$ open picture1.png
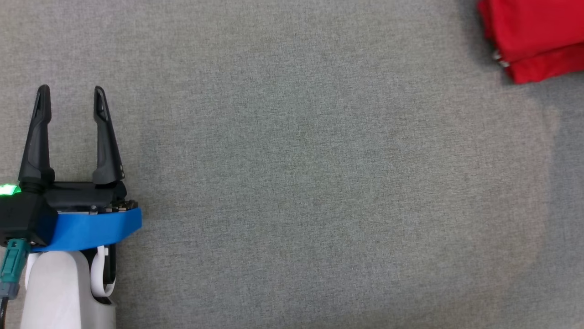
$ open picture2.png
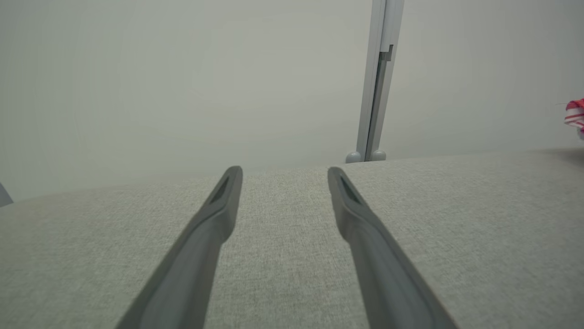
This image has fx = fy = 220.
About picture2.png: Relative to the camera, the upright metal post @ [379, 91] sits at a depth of 56 centimetres.
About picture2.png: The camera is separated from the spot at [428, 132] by 62 centimetres.
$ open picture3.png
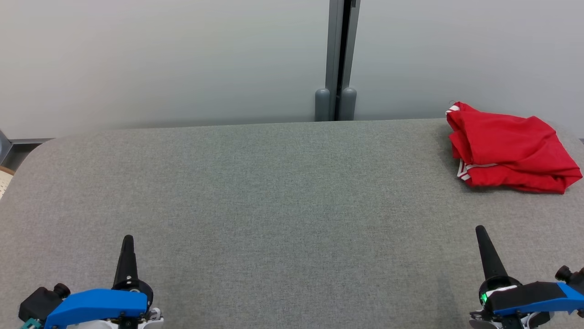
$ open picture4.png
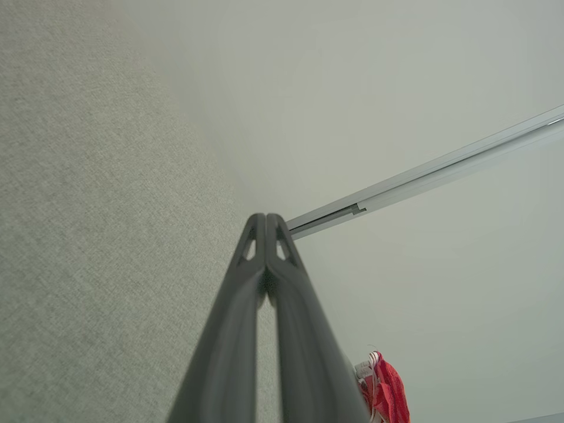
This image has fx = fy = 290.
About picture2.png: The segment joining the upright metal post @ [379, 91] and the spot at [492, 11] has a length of 31 centimetres.
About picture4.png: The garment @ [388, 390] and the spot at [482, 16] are 74 centimetres apart.
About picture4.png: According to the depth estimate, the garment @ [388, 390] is 54 centimetres from the camera.
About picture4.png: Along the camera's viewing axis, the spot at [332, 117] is 66 centimetres out.
